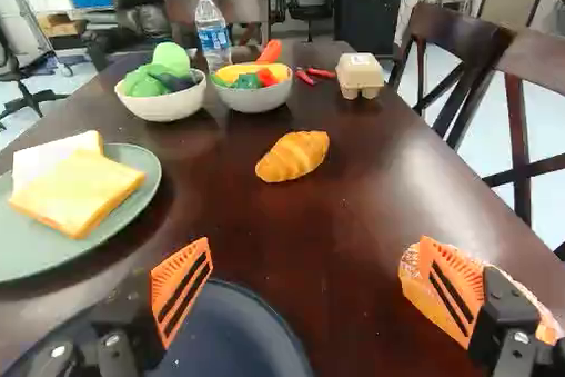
Would nudging the bottle at pixel (211, 26) rightward in the camera's view give it more room from the golden croissant?
A) no
B) yes
A
If the photo is rotated 180 degrees, on which side of the bottle at pixel (211, 26) does the golden croissant appear, right or left?
A) right
B) left
B
Which side edge of the image, left or right, would the green plate at pixel (19, 250) reach first if pushed sideways along the shortest route out?
A) right
B) left
B
Stitching this image onto the left end of a panorama, would the green plate at pixel (19, 250) sit nearer the stitch line than the far edge?
A) no
B) yes
A
If the photo were flipped upside down, which of the golden croissant or the bottle at pixel (211, 26) would end up nearer the top edge?
A) the golden croissant
B) the bottle
A
